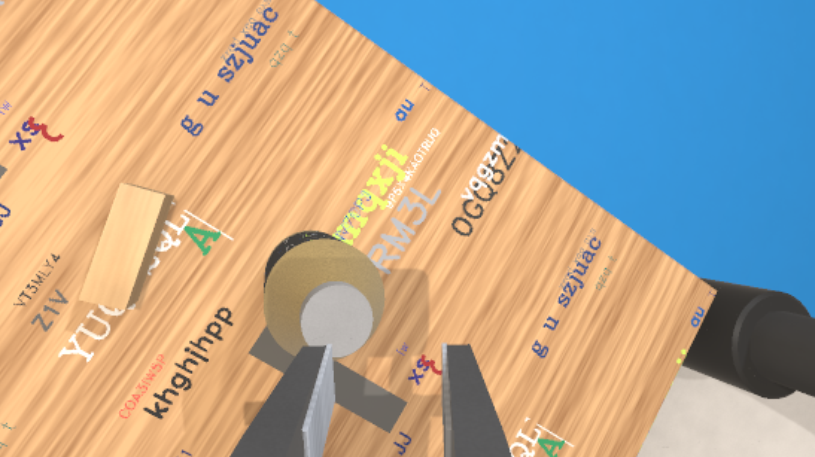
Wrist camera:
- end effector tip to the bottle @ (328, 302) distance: 11 cm
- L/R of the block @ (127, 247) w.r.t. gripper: left
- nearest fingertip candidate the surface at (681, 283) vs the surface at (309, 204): the surface at (309, 204)
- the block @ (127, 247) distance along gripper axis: 19 cm
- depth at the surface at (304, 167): 40 cm
